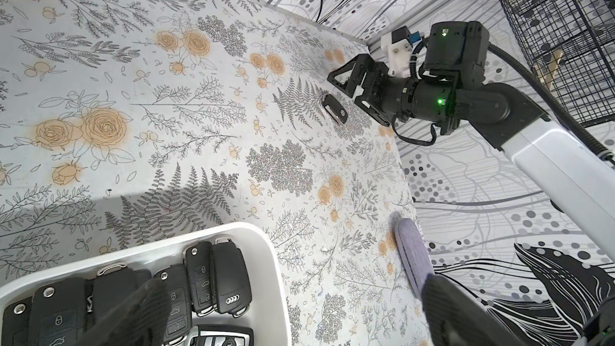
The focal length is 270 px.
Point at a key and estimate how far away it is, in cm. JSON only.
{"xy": [57, 305], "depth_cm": 20.6}
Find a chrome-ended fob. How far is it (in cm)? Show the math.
Pixel: (230, 282)
Edges: (211, 283), (248, 275)
Size in pixels = √((248 - 211)² + (283 - 275)²) = 38 px
Physical size ≈ 4.1 cm
Depth = focal length · physical size / size in pixels = 270 · 4.1 / 38 = 29.1 cm
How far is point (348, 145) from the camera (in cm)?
57.3
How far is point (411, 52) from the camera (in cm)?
44.8
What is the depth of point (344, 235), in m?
0.484
